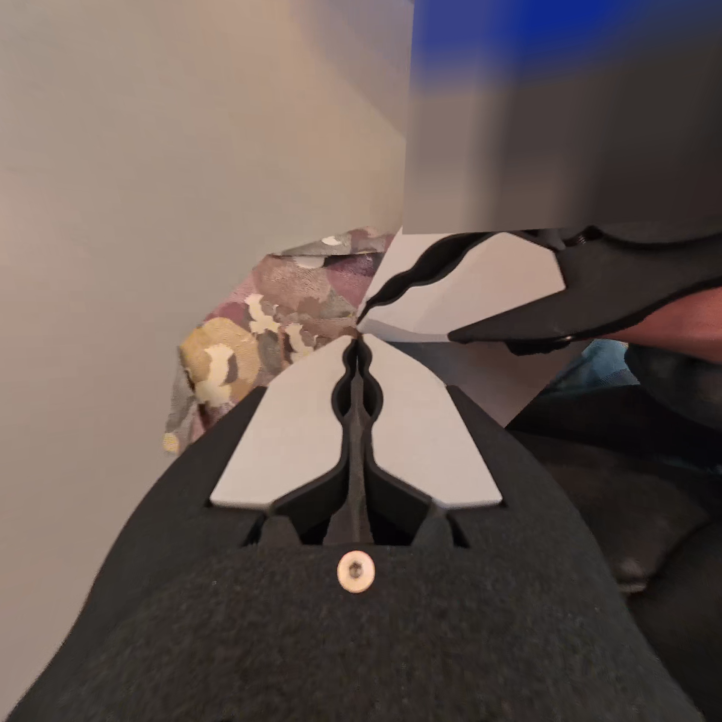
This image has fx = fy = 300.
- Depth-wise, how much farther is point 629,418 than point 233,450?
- 14.3 centimetres
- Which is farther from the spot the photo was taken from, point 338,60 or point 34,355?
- point 338,60
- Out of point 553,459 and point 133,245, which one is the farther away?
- point 553,459
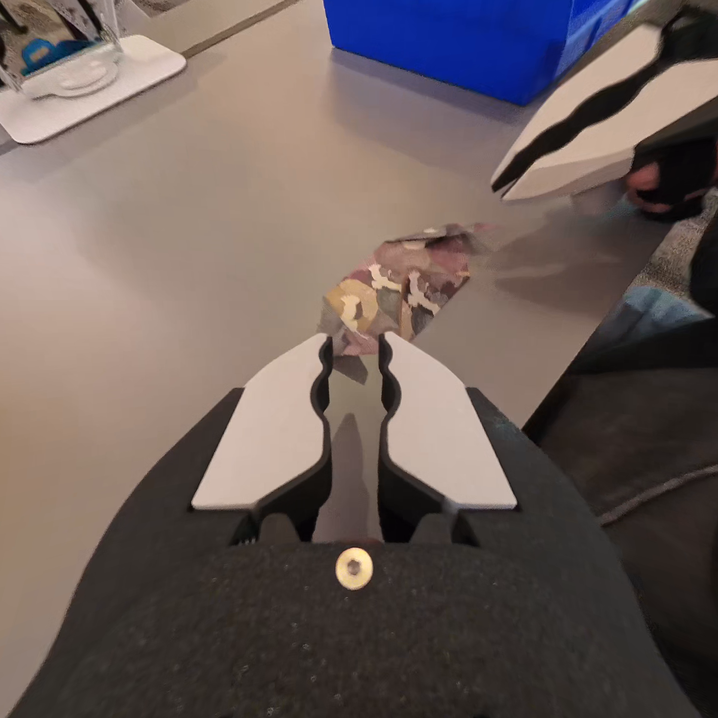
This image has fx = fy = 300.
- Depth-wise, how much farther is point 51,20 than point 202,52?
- 196.7 centimetres
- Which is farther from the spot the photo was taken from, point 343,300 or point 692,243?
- point 692,243
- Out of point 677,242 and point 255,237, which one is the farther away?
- point 677,242
